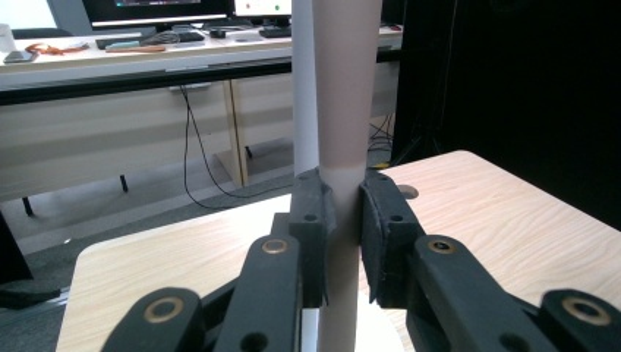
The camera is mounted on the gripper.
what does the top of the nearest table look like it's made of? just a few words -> light wood or wood-look laminate
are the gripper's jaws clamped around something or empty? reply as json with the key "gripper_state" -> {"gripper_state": "clamped around something"}
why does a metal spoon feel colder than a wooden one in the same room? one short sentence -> metal conducts heat away from your hand faster than wood does.
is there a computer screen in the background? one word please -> yes
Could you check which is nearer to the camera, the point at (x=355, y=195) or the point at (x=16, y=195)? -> the point at (x=355, y=195)
